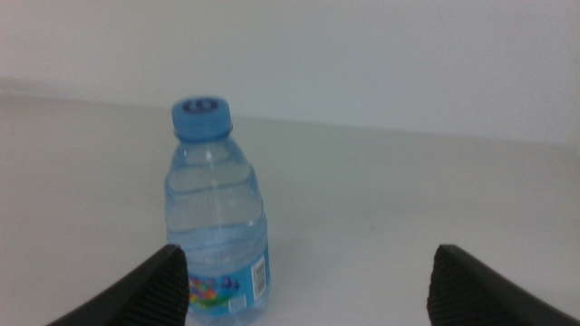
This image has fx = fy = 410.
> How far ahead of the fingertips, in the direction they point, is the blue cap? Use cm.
Approximately 11.1 centimeters.
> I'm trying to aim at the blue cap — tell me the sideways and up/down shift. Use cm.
Jog 5.4 centimeters left and 2.0 centimeters up.
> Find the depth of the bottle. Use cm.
That's 23.9 centimeters.
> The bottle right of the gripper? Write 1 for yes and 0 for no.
0
